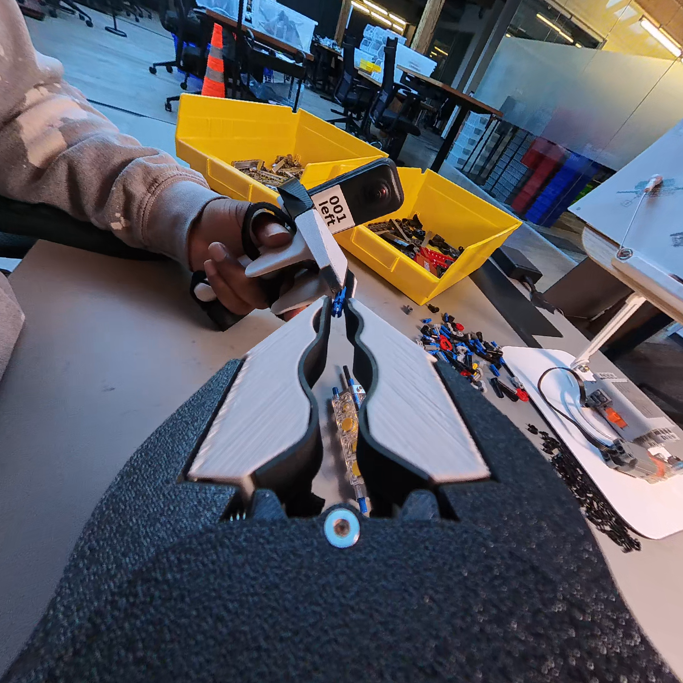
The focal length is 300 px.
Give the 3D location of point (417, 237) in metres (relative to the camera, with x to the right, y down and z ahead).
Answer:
(0.147, -0.204, 0.588)

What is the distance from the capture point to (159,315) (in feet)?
0.870

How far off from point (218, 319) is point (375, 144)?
460.4 centimetres

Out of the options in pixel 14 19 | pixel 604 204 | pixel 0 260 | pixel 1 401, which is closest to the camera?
pixel 1 401

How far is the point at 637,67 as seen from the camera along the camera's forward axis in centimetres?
318.0

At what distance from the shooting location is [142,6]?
4498 mm

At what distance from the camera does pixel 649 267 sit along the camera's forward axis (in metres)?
0.278

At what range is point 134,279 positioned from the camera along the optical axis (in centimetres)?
28.3

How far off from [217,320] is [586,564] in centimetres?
26.7

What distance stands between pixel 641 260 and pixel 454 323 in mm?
186

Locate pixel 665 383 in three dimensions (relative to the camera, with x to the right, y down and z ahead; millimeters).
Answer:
(2219, 279, 2101)

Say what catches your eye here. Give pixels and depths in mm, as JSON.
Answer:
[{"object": "grey battery box", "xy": [642, 438], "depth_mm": 335}, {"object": "tabletop", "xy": [108, 383], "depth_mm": 211}, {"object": "white board", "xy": [635, 501], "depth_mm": 294}]

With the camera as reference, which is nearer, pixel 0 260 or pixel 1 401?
pixel 1 401

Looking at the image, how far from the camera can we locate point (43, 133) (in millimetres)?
252

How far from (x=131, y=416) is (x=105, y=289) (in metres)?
0.134

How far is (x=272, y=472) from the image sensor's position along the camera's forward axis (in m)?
0.066

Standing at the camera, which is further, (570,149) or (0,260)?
(570,149)

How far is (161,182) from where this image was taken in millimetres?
266
